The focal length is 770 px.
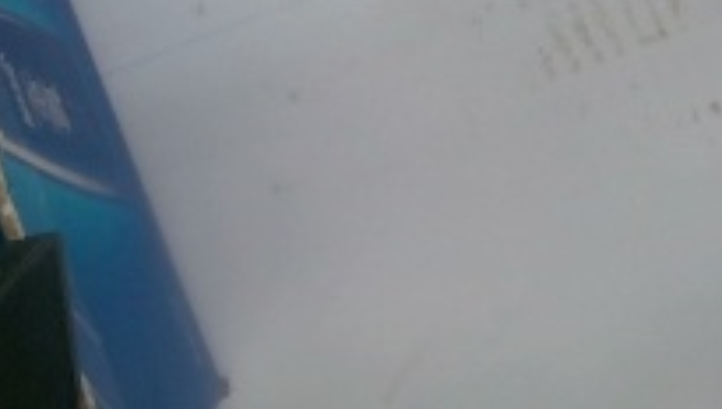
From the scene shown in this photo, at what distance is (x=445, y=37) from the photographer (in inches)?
14.07

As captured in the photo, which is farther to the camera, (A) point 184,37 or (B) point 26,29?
(A) point 184,37

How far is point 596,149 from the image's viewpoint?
0.363 meters

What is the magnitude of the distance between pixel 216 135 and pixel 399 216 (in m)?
0.092

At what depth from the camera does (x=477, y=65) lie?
0.358 m

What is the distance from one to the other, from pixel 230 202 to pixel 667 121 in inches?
8.25

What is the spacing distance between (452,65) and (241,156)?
10.7 cm

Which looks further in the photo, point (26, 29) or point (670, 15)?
point (670, 15)

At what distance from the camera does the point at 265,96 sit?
35.0 cm

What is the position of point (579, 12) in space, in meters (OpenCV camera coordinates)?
(0.103, -0.091, 0.363)

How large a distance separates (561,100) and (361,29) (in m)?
0.100

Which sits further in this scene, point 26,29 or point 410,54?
point 410,54

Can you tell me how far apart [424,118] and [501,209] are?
56 millimetres

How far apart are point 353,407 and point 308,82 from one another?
0.495 ft

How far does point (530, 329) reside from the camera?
0.359m

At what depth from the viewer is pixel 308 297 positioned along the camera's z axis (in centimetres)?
35.0

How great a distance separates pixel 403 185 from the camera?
355mm

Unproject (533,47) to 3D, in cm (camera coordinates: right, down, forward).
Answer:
(8.1, -7.4, 36.1)

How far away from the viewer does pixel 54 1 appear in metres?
0.313

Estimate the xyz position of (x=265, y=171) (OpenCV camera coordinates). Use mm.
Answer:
(-44, -15, 349)

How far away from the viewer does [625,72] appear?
36.4 cm
